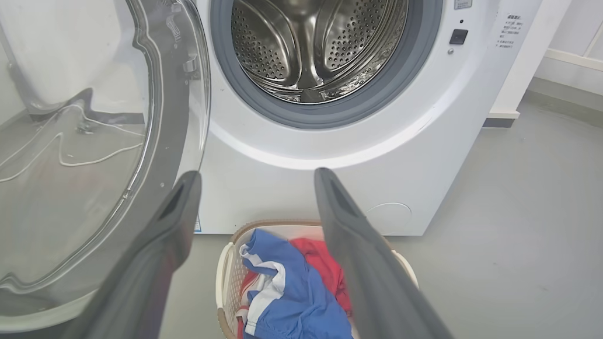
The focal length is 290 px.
the basket at (223, 271) camera range: 45.0 centimeters
d(the basket at (223, 271), the point at (244, 230)): 9.7 centimeters
the point at (226, 258) depth value: 47.0 centimeters
